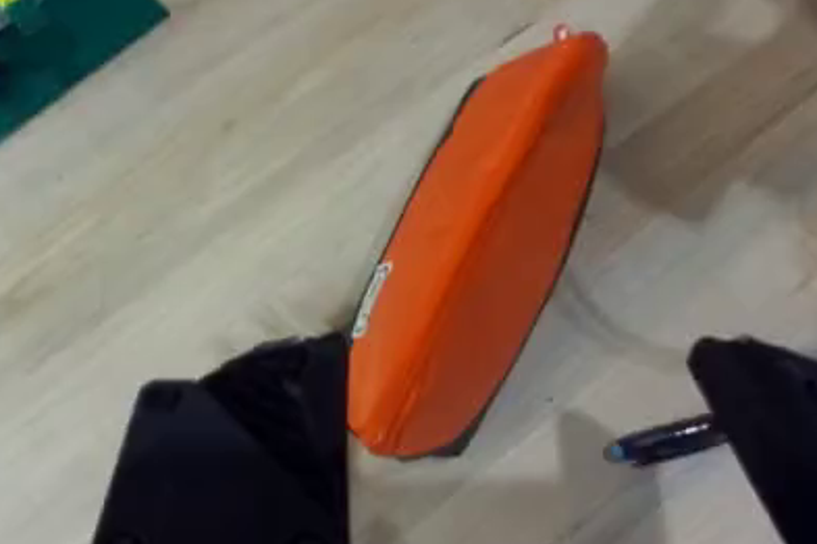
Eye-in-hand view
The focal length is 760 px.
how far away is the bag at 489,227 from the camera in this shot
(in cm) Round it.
about 31 cm

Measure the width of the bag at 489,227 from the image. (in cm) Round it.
about 9 cm

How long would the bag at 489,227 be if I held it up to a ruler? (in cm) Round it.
about 21 cm

